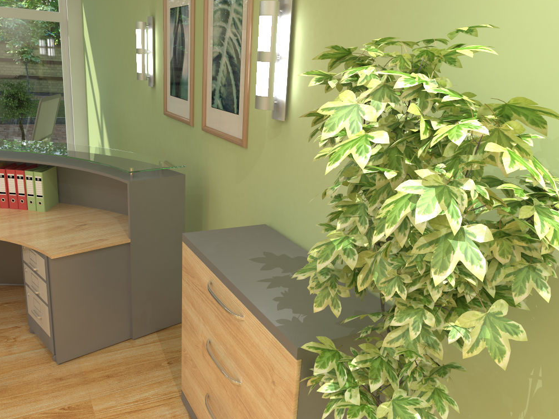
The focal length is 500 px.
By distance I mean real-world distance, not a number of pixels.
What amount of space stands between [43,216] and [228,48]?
170 centimetres

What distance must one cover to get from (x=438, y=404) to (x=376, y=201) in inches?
19.9

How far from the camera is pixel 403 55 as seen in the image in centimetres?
103

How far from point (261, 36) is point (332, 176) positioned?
74 centimetres

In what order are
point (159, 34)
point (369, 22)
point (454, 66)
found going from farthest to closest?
point (159, 34)
point (369, 22)
point (454, 66)

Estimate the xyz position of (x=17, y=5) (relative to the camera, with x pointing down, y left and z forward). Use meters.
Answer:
(-3.00, 3.84, 7.28)

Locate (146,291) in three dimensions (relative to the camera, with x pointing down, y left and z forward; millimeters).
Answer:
(535, 870, 3227)

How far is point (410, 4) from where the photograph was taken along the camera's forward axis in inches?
64.4

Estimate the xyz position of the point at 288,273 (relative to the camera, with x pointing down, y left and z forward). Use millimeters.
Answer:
(266, -39, 2048)

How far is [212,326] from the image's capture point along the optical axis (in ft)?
7.12

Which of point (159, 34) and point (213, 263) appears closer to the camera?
point (213, 263)

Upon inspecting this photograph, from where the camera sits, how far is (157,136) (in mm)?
4439

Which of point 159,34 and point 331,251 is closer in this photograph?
point 331,251

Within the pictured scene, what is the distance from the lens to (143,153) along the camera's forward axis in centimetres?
495

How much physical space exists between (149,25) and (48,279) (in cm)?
243

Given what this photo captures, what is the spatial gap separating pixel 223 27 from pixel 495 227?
2332 mm

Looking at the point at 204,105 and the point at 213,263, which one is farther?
the point at 204,105

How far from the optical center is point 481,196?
101cm

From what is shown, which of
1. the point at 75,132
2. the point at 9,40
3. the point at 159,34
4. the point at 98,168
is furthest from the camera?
the point at 75,132

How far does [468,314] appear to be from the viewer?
1.02 meters

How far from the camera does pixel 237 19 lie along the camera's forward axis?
2.79m

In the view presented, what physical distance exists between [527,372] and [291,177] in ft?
4.46

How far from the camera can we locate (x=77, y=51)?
770 centimetres
